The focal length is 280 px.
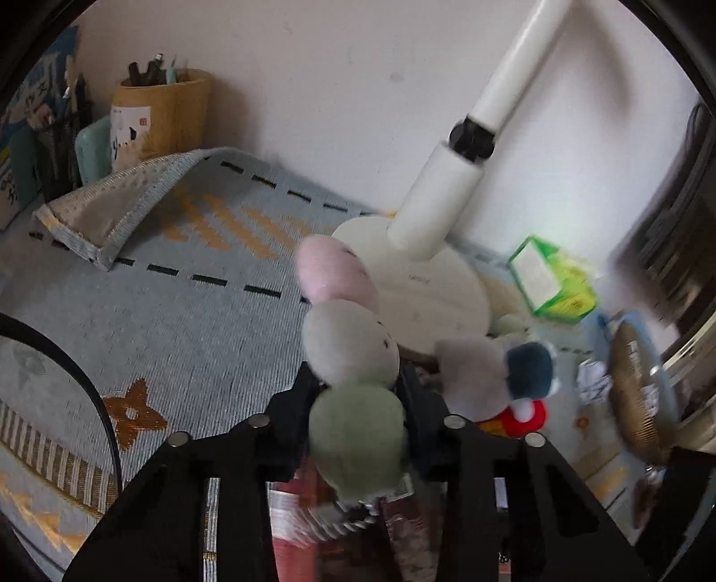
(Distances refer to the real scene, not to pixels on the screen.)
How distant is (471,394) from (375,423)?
0.09m

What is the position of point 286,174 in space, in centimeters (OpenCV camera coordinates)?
(-7.0, -12.7, 25.6)

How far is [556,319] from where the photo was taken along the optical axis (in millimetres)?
306

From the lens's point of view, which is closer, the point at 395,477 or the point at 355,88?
the point at 395,477

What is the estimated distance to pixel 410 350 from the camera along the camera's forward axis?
0.17m

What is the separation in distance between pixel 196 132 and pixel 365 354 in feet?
0.74

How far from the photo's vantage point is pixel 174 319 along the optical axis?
14.5cm

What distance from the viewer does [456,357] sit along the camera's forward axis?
16.0 cm

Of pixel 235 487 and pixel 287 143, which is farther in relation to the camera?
pixel 287 143

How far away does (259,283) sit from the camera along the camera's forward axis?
187mm

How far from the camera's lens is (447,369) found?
0.537ft

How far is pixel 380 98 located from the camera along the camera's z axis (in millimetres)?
205

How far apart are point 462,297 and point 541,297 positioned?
5.78 inches

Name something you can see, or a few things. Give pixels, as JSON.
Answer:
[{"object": "pastel plush string", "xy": [353, 353]}]

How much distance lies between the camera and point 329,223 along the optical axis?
257 mm

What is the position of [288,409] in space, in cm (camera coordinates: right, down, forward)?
(-2.3, 3.8, 8.7)

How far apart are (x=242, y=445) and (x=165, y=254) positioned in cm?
17.0

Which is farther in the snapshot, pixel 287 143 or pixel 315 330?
pixel 287 143
